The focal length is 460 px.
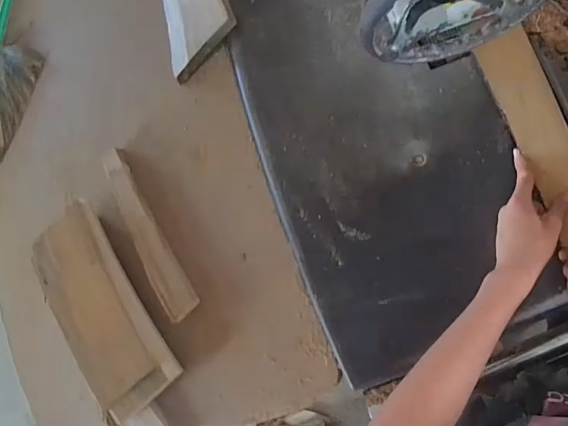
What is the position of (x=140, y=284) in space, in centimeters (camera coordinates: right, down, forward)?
(-24.4, 11.0, 73.2)

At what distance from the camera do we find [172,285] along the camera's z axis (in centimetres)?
71.5

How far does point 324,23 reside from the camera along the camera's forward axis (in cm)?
64.6

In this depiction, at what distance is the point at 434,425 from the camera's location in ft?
1.327

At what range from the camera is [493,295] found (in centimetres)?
43.7

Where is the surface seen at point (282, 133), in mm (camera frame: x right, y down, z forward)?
(-5, -111, 654)

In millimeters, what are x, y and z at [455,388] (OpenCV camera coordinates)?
(160, 175, 409)

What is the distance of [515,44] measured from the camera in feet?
1.690

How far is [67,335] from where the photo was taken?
2.271ft

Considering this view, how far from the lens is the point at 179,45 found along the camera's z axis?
0.736 metres

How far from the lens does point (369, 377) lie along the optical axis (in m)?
0.598

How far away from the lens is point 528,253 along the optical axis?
440 millimetres

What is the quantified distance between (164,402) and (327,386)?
0.304 meters

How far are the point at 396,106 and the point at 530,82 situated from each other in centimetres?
18.1

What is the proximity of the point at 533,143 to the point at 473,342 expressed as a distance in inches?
10.30
